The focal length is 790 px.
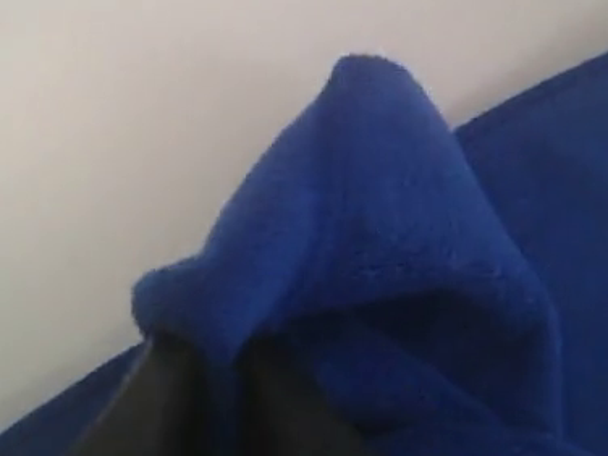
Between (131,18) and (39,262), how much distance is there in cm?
6.6

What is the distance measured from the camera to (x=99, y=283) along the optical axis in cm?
18.1

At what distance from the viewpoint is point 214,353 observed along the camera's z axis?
10.6 centimetres

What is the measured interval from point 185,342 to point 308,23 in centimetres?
11.7

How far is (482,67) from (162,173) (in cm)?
8.5

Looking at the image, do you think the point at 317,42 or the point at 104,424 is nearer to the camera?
the point at 104,424

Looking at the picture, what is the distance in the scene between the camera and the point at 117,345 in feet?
0.59

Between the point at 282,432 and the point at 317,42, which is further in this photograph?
the point at 317,42

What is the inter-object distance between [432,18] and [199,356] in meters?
0.13

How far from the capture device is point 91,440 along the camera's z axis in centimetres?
8.5

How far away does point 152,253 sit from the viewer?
0.19 m

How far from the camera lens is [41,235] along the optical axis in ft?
0.59

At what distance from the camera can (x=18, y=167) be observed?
0.603ft

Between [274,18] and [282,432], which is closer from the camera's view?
[282,432]

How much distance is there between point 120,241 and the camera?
184mm

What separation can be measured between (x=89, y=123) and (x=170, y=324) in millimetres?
96

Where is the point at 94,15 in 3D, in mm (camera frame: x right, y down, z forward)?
(-53, -54, 195)

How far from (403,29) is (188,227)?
75mm

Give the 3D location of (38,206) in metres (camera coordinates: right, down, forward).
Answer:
(-0.063, -0.005, 0.183)

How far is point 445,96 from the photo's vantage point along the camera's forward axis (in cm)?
20.8

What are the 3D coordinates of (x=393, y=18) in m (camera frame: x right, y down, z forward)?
(0.023, -0.054, 0.206)
